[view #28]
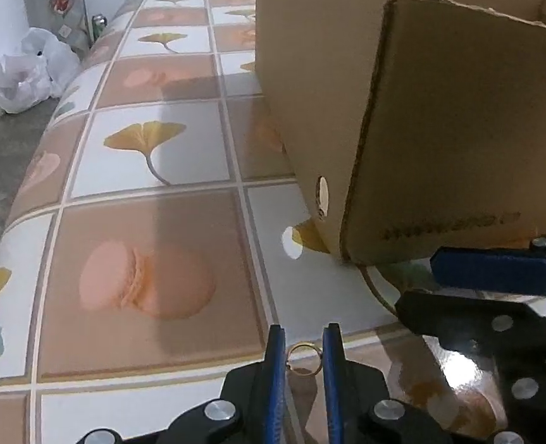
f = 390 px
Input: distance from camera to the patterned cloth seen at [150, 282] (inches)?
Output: 6.3
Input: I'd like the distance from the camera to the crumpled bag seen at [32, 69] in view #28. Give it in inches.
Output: 48.4
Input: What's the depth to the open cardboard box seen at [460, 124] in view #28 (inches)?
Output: 4.6
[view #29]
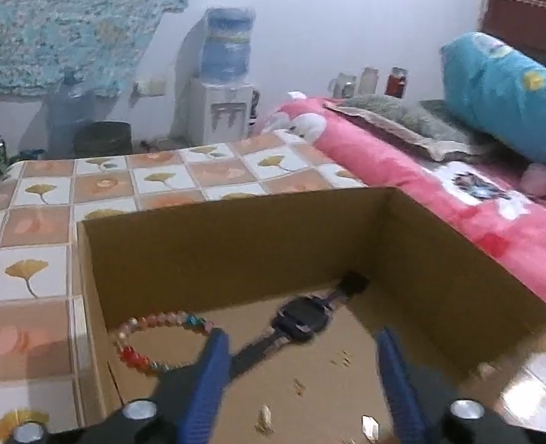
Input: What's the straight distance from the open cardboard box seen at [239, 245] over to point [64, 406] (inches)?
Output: 8.0
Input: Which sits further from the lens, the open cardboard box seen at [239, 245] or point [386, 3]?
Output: point [386, 3]
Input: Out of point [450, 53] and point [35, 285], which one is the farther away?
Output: point [450, 53]
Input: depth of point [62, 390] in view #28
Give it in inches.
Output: 4.8
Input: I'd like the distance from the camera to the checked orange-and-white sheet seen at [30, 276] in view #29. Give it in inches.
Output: 14.1
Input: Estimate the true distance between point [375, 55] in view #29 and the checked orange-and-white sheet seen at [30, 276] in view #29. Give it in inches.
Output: 96.1
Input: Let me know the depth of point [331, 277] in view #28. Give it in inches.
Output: 6.5
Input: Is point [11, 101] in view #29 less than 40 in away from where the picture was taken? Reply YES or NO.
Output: NO
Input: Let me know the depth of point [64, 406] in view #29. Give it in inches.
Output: 9.6
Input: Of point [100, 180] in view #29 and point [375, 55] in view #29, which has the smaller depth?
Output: point [100, 180] in view #29
